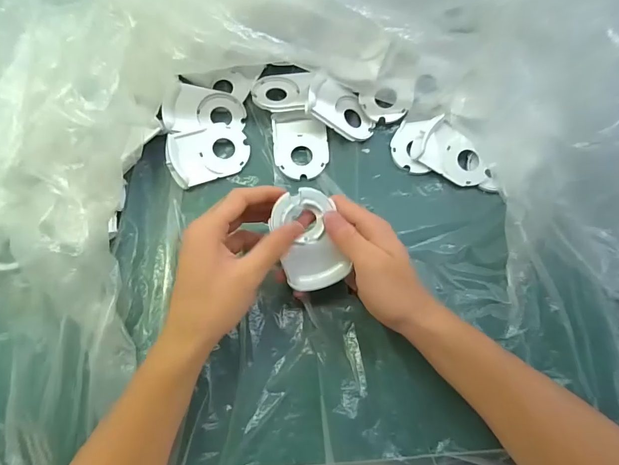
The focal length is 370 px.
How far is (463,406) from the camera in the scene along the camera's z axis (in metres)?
0.308

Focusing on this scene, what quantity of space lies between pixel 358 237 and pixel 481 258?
0.153 metres

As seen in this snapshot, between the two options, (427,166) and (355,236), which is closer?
(355,236)

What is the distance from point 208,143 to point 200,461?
0.294 metres

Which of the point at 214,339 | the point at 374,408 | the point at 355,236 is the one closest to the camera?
the point at 214,339

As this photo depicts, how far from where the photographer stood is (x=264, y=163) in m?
0.391

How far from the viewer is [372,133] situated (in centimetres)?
40.9

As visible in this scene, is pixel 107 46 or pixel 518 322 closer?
pixel 107 46

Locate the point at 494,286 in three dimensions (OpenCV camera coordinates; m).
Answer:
(0.173, 0.051, 0.348)

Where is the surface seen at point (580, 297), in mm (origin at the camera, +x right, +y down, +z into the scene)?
(244, 59, 334)

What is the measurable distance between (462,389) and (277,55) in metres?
0.329

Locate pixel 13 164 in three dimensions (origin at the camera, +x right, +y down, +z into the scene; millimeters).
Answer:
(-222, -51, 277)

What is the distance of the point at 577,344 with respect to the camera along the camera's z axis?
33.3 centimetres

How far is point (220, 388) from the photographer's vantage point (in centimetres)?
31.5

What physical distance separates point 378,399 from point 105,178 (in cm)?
30.1

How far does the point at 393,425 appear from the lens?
312 mm

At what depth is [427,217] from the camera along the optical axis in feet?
1.236

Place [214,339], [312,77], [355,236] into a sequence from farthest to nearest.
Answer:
[312,77]
[355,236]
[214,339]

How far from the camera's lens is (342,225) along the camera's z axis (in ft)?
0.955

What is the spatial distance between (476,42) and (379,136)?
142 millimetres

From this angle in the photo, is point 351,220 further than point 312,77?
No

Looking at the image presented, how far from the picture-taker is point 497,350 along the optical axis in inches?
11.17

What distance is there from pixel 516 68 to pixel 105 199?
0.415 meters
